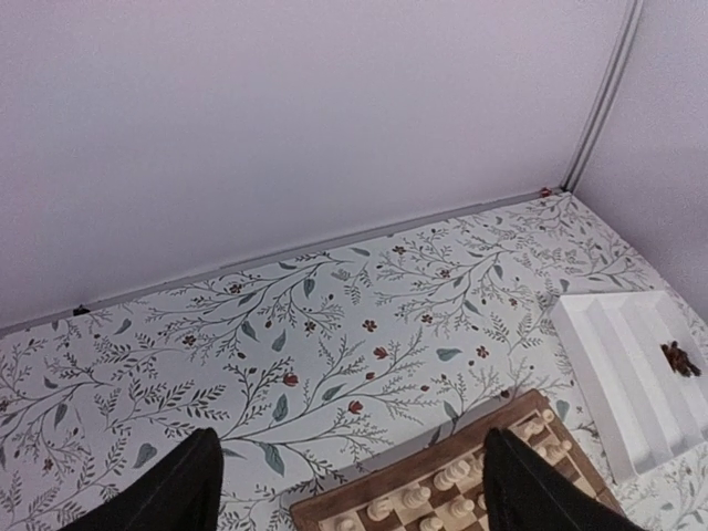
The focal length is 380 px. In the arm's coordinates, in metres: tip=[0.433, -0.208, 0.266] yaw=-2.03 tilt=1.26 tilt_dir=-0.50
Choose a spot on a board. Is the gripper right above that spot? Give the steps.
Board: pixel (321, 513)
Going straight down, the gripper lands: below the picture
Error right in the picture ~ 0.002 m
Error up in the picture ~ 0.017 m
Picture right, in the arm's axes = (cos(yaw), sin(yaw)) = (cos(-2.03), sin(-2.03)) = (-0.443, -0.896)
Picture up, in the arm's axes = (-sin(yaw), cos(yaw)) = (0.896, -0.443)
Move = error right * picture right + error up * picture up = 0.002 * (-0.443, -0.896) + 0.017 * (0.896, -0.443) = (0.014, -0.009) m
Goal = tip + move = (0.433, -0.208) + (0.014, -0.009) = (0.447, -0.217) m
Distance to move = sqrt(0.014**2 + (-0.009)**2) = 0.017 m
Lined up (within 0.02 m)? 0.017 < 0.02, so yes
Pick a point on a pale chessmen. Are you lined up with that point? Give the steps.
Pale chessmen: pixel (446, 478)
Going straight down, the gripper lands: below the picture
Error right in the picture ~ 0.109 m
Error up in the picture ~ 0.045 m
Picture right, in the arm's axes = (cos(yaw), sin(yaw)) = (cos(-2.03), sin(-2.03)) = (-0.443, -0.896)
Picture up, in the arm's axes = (-sin(yaw), cos(yaw)) = (0.896, -0.443)
Move = error right * picture right + error up * picture up = 0.109 * (-0.443, -0.896) + 0.045 * (0.896, -0.443) = (-0.008, -0.118) m
Goal = tip + move = (0.433, -0.208) + (-0.008, -0.118) = (0.425, -0.326) m
Distance to move = sqrt((-0.008)**2 + (-0.118)**2) = 0.118 m
Lined up (within 0.02 m)? 0.118 >= 0.02, so no
